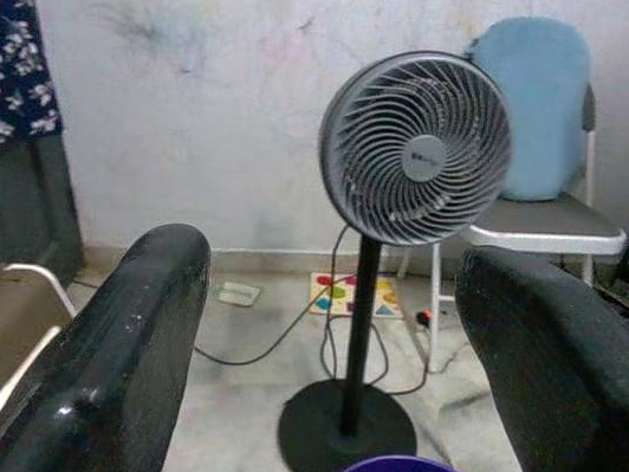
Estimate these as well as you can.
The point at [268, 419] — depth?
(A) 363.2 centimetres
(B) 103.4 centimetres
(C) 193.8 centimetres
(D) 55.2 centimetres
B

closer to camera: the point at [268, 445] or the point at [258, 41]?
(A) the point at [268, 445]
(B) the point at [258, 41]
A

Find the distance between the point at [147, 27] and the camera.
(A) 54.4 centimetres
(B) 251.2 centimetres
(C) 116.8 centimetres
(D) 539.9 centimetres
C

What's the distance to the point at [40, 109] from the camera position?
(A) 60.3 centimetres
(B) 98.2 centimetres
B

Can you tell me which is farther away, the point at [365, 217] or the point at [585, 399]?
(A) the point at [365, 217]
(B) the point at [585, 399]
A

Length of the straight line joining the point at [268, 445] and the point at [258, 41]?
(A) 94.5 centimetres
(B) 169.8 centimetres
A

